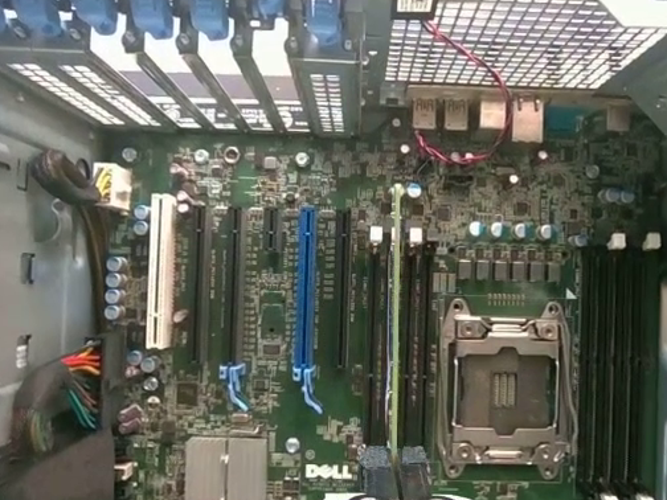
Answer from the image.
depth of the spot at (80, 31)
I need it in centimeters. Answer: 20.4 centimeters
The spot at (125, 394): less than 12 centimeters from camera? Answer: no
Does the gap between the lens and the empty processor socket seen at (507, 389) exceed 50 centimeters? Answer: no
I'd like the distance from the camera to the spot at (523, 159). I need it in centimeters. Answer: 30.2 centimeters
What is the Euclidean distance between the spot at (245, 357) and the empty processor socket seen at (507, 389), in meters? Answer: 0.152 meters
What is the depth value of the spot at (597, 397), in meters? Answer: 0.289 meters
